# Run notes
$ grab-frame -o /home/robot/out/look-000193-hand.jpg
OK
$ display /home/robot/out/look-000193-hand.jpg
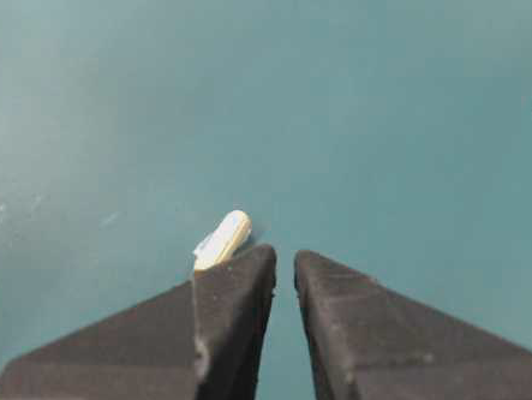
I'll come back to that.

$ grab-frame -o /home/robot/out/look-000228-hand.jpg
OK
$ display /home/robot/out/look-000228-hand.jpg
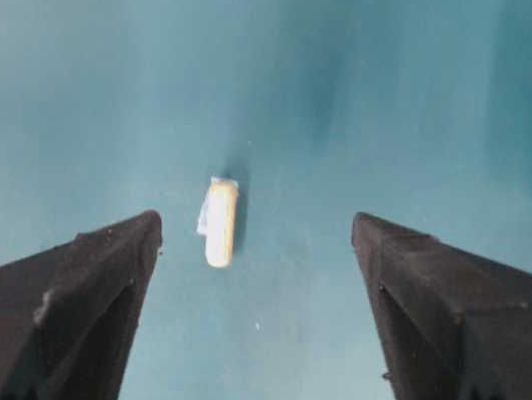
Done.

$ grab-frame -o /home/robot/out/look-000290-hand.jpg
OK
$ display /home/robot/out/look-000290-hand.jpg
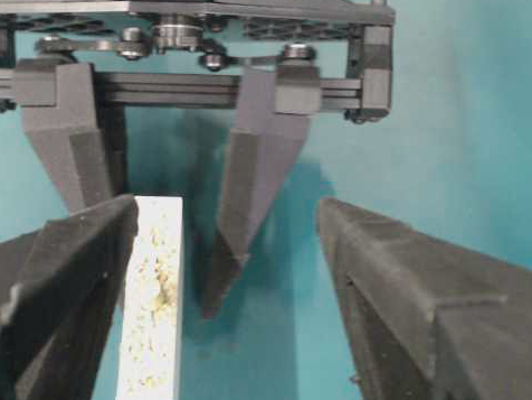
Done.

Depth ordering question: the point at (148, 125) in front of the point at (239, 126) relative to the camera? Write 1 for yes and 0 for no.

0

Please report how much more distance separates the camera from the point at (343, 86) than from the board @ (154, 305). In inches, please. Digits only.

1.4

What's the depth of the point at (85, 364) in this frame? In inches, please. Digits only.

5.1

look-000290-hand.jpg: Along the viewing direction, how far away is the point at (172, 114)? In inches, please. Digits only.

12.5

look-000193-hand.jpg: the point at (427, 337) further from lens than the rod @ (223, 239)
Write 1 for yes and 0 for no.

0

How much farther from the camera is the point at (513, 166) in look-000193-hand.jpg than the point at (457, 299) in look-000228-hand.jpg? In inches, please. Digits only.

7.5

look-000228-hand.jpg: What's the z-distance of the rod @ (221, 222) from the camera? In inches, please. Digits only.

8.3

